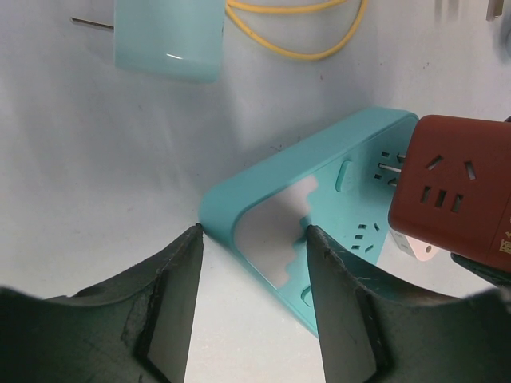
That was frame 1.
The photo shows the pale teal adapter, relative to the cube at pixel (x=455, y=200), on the left.
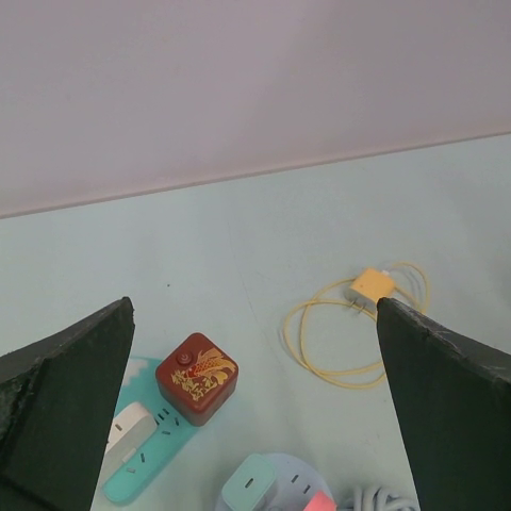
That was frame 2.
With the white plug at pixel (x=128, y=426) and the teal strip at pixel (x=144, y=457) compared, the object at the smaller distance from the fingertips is the white plug.
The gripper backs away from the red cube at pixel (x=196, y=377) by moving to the right.
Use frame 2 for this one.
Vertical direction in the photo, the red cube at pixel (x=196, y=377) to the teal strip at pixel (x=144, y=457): down.
